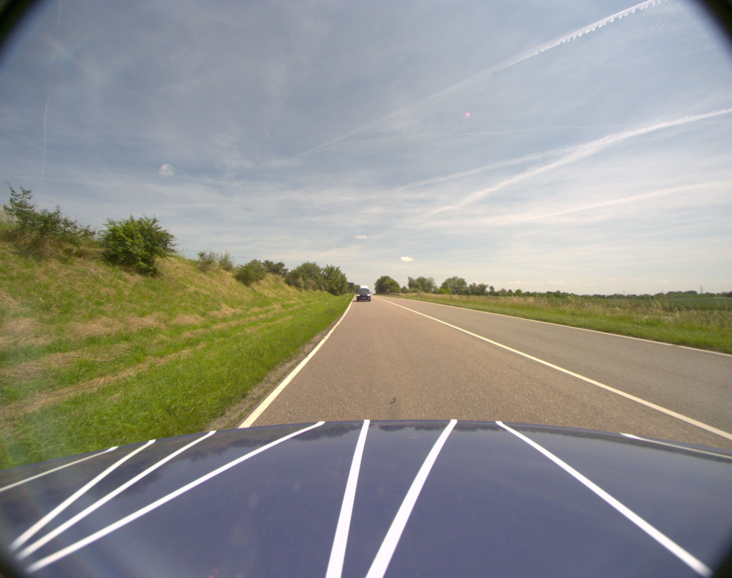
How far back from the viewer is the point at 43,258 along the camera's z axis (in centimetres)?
729

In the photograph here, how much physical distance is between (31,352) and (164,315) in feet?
11.9

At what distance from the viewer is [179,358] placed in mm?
6421

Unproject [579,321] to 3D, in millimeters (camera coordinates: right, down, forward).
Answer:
(8890, 1229, 10758)

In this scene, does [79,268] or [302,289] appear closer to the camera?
[79,268]

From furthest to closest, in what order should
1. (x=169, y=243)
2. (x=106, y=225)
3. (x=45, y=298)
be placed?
1. (x=169, y=243)
2. (x=106, y=225)
3. (x=45, y=298)

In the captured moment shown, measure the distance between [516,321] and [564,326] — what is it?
2.04 meters

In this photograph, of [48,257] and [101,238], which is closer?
[48,257]

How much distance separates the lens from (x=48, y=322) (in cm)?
566

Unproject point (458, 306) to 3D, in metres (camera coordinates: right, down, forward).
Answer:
(7.28, 1.21, 20.56)

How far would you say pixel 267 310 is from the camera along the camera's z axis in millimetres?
15056

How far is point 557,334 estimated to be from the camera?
28.1 ft

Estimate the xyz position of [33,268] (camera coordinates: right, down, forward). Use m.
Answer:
(-8.88, -0.61, 6.84)

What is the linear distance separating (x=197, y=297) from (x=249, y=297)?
452cm

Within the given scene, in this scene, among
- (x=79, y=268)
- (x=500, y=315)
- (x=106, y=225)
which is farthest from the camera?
(x=500, y=315)

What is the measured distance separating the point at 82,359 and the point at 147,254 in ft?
21.8

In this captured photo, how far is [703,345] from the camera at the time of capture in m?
5.95

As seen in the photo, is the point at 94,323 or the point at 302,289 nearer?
the point at 94,323

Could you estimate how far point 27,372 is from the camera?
14.2 feet

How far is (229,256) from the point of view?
1822cm

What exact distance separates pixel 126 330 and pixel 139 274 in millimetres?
4370

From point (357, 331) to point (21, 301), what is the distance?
853 centimetres

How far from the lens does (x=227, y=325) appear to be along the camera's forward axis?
33.4 feet
